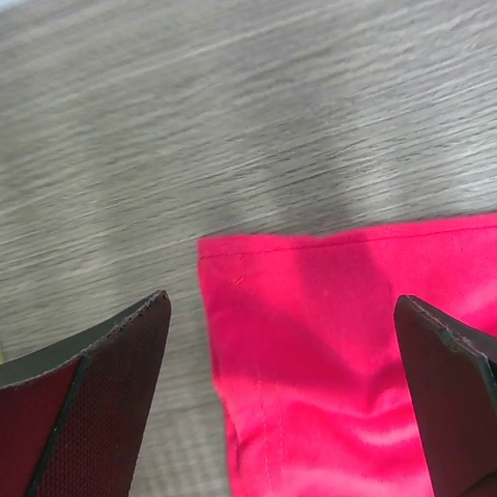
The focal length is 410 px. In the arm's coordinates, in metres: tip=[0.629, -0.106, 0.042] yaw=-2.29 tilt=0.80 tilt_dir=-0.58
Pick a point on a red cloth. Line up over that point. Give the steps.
Red cloth: at (309, 373)
Going straight down, the gripper lands at: (293, 290)
Error right in the picture ≈ 0.006 m
Error up in the picture ≈ -0.036 m
Picture right, in the arm's axes = (cos(yaw), sin(yaw)) = (cos(-2.29), sin(-2.29)) = (-0.659, -0.752)
Picture up, in the arm's axes = (-sin(yaw), cos(yaw)) = (0.752, -0.659)
Move = error right × picture right + error up × picture up = 0.006 × (-0.659, -0.752) + (-0.036) × (0.752, -0.659) = (-0.031, 0.019) m
New position = tip + move = (0.629, -0.106) + (-0.031, 0.019) = (0.598, -0.087) m
Length of the move = √((-0.031)² + 0.019²) = 0.036 m
Already lined up (within 0.02 m)? 0.036 ≥ 0.02, so no
